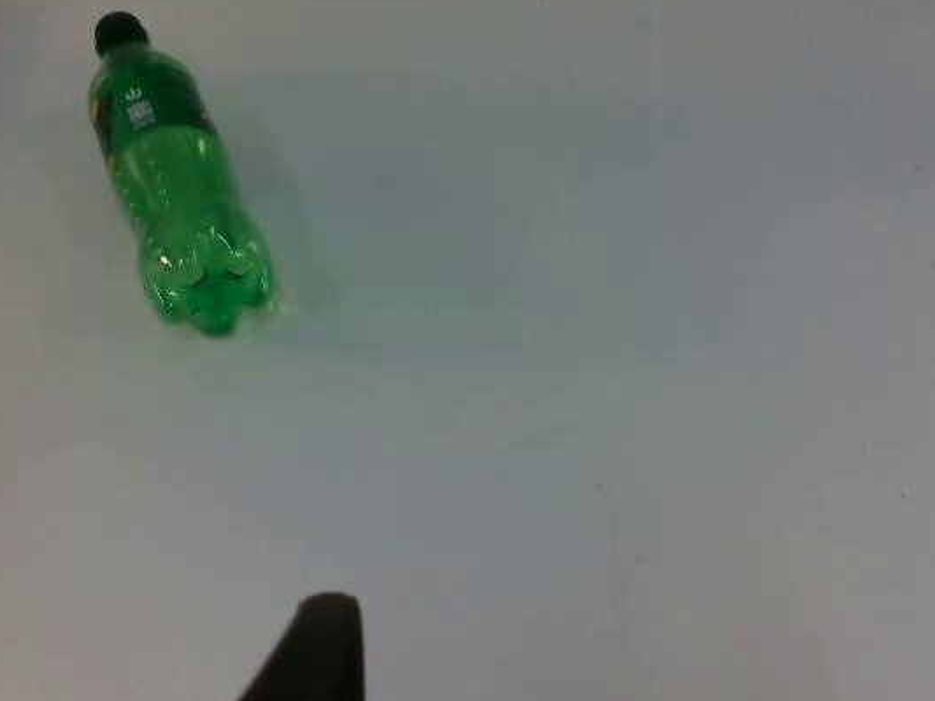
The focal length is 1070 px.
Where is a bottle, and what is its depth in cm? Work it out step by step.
Pixel: (206, 272)
Edges: (117, 195), (223, 149)
Size in pixels = √((223 − 117)² + (195 − 149)²) = 116 px
Physical size ≈ 5.8 cm
Depth = focal length × physical size ÷ size in pixels = 1070 × 5.8 ÷ 116 = 53.5 cm
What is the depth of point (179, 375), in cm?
51.4
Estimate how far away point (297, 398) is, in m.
0.503
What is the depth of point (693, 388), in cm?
49.9
